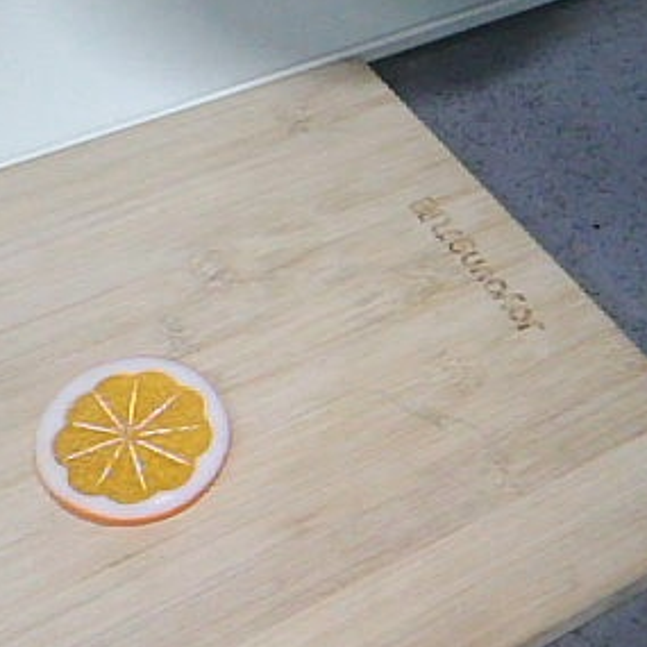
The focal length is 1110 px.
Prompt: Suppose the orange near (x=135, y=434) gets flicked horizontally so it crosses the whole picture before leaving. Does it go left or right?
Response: Right

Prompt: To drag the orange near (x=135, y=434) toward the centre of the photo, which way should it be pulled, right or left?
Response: Right

